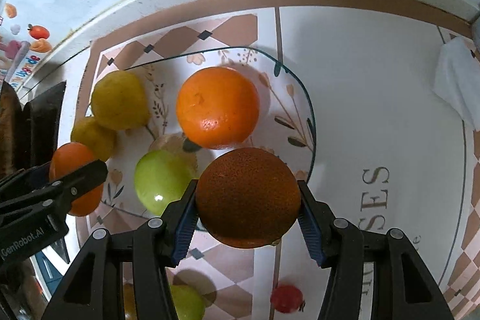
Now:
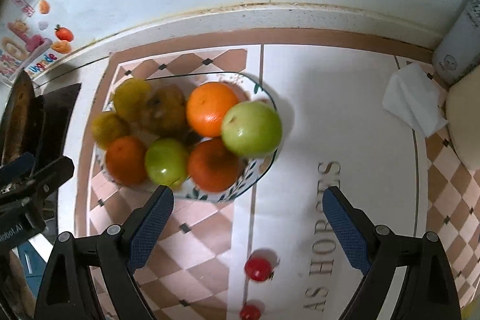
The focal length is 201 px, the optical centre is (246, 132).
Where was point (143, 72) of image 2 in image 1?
[127, 58]
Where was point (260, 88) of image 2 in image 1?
[283, 68]
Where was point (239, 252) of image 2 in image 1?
[263, 280]
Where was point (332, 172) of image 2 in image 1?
[379, 181]
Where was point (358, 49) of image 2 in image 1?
[398, 16]
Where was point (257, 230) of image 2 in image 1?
[285, 257]
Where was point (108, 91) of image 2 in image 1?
[92, 86]
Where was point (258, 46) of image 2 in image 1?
[272, 10]
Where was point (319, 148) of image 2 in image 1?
[365, 149]
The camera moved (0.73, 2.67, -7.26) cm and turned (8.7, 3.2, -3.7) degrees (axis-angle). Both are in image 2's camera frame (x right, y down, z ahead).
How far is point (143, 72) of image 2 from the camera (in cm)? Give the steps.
In image 1: (127, 58)
Lens distortion: too large to triangulate
Depth ≈ 31.3 cm
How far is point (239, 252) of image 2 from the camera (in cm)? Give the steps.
In image 1: (263, 280)
Lens distortion: too large to triangulate
Depth ≈ 20.9 cm
